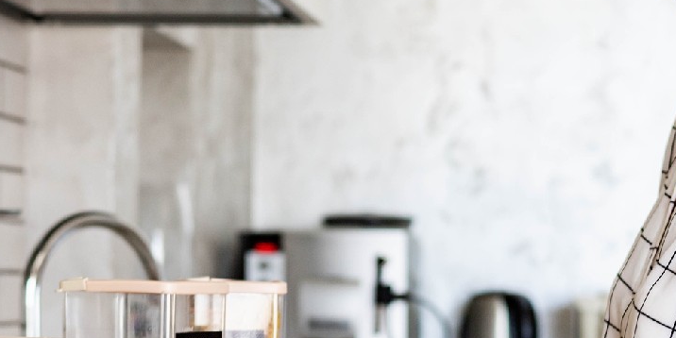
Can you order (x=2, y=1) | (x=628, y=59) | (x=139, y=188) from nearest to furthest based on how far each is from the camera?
(x=2, y=1) < (x=139, y=188) < (x=628, y=59)

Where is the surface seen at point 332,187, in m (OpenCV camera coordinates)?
(-0.01, 0.04, 3.28)

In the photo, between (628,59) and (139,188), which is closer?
(139,188)

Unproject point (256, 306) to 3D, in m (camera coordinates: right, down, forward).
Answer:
(-0.07, 0.11, 1.10)

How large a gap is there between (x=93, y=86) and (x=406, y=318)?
1.04 meters

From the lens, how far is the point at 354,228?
303cm

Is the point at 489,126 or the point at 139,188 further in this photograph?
the point at 489,126

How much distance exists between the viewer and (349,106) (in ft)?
10.8

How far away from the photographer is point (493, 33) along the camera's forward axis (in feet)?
10.6

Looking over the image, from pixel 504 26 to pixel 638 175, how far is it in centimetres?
46

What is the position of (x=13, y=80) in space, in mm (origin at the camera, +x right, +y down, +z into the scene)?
(-487, -133, 2073)

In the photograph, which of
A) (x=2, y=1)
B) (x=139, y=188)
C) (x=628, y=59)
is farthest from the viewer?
(x=628, y=59)

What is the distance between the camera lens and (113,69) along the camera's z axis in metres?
2.18

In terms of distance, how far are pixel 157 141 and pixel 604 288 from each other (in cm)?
113

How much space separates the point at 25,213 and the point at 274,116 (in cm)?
124

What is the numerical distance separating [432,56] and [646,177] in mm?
569

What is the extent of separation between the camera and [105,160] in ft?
7.15

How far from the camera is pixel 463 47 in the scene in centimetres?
324

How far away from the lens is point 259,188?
331 centimetres

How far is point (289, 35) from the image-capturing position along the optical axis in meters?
3.30

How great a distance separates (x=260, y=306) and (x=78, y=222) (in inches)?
22.8

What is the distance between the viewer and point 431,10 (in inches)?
128

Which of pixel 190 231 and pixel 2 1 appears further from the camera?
pixel 190 231
